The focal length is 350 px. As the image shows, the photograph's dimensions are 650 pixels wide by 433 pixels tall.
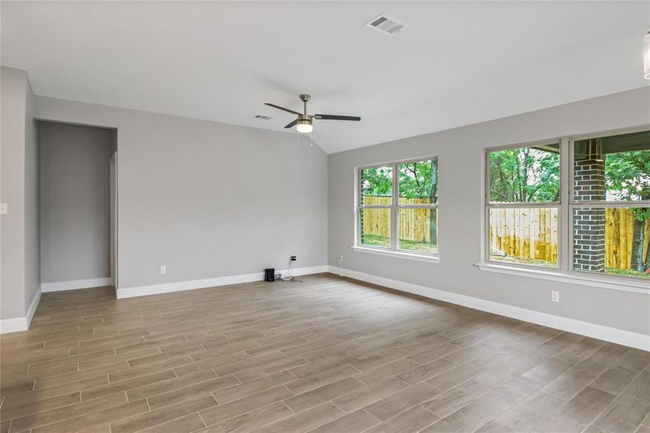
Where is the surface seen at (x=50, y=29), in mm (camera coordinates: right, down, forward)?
(-2320, -1574, 2953)

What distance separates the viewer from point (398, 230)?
6.11m

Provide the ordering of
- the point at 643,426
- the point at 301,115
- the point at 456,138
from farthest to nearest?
1. the point at 456,138
2. the point at 301,115
3. the point at 643,426

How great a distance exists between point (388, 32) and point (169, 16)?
5.76 feet

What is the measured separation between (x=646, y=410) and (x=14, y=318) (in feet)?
18.8

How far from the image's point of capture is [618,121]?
3482 millimetres

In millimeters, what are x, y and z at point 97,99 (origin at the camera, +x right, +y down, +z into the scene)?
(-3146, -1608, 4828)

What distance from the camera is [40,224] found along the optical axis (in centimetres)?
555

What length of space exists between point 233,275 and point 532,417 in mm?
4995

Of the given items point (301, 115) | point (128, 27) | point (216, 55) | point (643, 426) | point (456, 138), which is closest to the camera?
point (643, 426)

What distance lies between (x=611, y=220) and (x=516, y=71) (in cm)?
185

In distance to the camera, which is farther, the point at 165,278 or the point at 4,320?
the point at 165,278

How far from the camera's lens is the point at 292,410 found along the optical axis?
91.7 inches

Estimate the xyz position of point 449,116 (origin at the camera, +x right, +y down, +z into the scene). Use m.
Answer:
(1.71, -1.37, 4.79)

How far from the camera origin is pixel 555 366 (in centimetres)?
297

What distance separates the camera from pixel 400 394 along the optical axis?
2.53 meters

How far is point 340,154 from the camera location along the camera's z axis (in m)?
7.12

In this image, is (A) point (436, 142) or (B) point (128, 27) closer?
(B) point (128, 27)

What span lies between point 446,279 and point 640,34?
3395 mm

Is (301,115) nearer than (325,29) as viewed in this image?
No

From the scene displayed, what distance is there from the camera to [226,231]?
6.18 m

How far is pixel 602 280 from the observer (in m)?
3.58

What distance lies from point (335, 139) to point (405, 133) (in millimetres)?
1540
